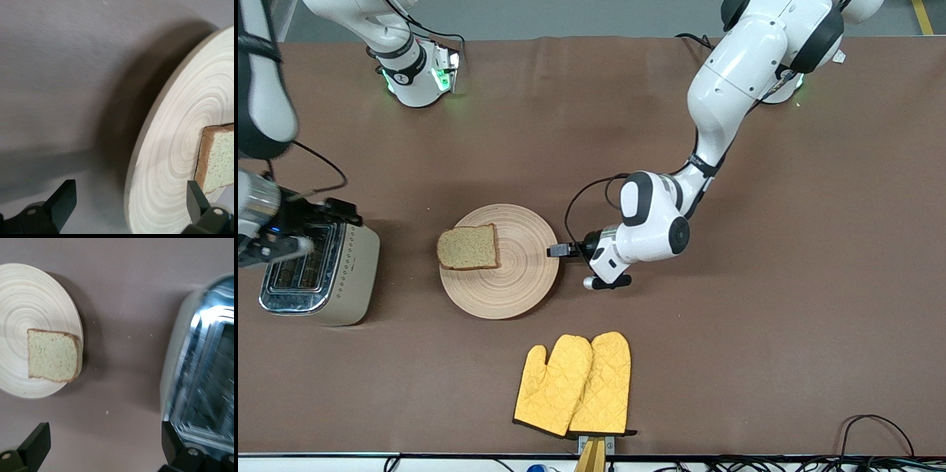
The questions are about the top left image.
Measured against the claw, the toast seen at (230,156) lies right.
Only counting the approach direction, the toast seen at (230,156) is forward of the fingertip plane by 116 mm.
